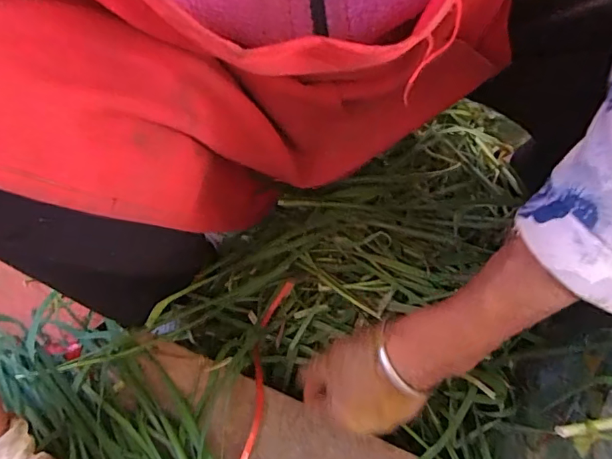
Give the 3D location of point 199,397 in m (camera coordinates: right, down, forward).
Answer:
(-0.091, 0.144, 0.386)

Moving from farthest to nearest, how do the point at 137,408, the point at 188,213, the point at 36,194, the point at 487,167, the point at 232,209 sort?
the point at 487,167, the point at 232,209, the point at 137,408, the point at 188,213, the point at 36,194

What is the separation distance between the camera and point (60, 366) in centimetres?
38.8

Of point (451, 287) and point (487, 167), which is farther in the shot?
point (487, 167)

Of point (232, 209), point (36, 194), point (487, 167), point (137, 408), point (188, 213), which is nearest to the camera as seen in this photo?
point (36, 194)

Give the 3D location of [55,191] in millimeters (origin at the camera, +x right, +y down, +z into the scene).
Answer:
(-112, -17, 208)

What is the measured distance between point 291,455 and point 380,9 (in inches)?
12.62

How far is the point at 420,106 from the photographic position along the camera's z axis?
15.24 inches

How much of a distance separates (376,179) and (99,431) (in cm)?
34.1

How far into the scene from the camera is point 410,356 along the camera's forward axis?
28.0 cm

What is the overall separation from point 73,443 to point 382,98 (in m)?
0.346

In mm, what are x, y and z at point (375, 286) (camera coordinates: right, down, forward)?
(66, 55, 447)

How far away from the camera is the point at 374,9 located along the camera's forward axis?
212 millimetres

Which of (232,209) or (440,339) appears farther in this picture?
(232,209)

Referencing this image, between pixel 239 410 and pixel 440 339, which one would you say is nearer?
pixel 440 339

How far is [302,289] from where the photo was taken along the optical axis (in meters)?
0.483

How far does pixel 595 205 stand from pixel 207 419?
0.304 meters

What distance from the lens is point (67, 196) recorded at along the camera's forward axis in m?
0.214

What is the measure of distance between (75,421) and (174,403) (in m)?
0.076

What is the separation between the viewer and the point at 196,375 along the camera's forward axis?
397 millimetres

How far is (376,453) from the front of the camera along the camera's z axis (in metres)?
0.379

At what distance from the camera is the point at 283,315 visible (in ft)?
1.557

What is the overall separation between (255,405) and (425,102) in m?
0.282
